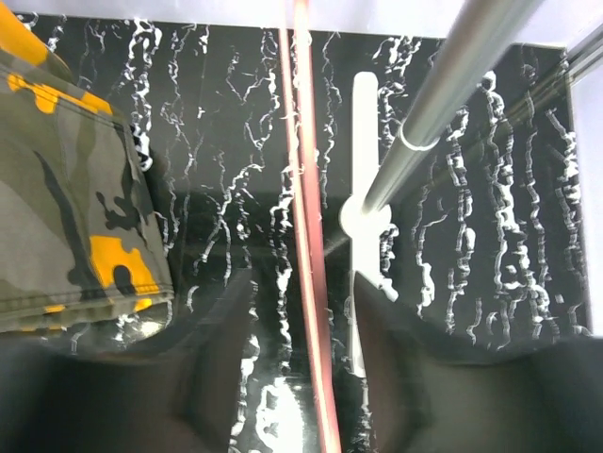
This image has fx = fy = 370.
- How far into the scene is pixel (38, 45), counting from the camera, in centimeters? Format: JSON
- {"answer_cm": 33.4}
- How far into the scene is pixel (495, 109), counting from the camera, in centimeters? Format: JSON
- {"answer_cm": 50.0}
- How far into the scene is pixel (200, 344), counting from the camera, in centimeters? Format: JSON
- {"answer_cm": 7.5}
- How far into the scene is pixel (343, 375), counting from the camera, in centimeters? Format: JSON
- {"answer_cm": 43.5}
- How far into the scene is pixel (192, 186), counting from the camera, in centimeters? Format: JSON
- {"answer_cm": 46.8}
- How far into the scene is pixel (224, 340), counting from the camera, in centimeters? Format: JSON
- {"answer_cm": 8.7}
